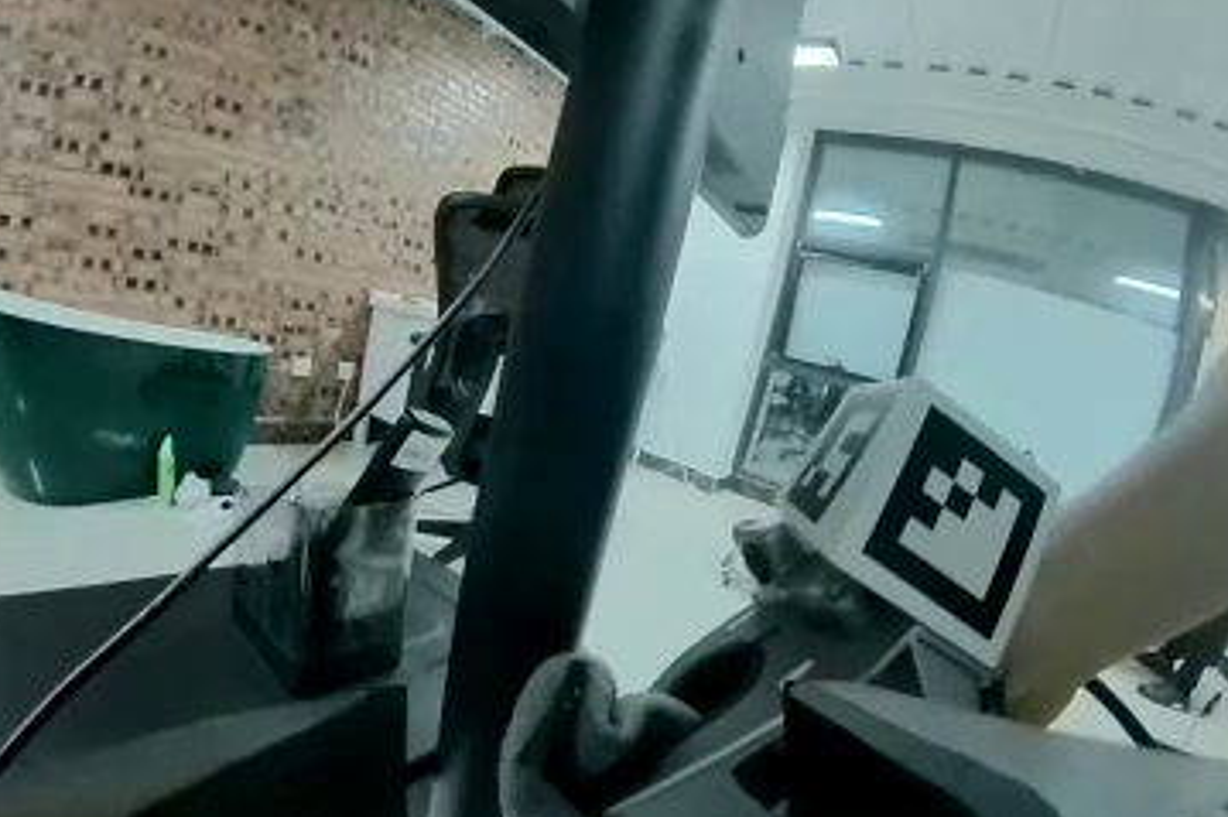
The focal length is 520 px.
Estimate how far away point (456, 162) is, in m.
2.780
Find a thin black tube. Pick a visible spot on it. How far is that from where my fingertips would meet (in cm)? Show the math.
Where the fingertips would meet: pixel (634, 682), depth ≈ 11.0 cm
Thin black tube: pixel (637, 104), depth ≈ 13.5 cm
Forward = object depth - fingertip depth = 13.5 - 11.0 = 2.5 cm
Right of the fingertips ≈ 0.3 cm
Down from the fingertips ≈ -15.3 cm
Distance = sqrt(forward^2 + right^2 + down^2) = sqrt(2.5^2 + 0.3^2 + (-15.3)^2) = 15.5 cm
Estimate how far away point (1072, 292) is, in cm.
256.2
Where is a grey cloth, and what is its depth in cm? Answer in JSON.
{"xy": [583, 743], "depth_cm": 14.1}
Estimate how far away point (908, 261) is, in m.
3.109
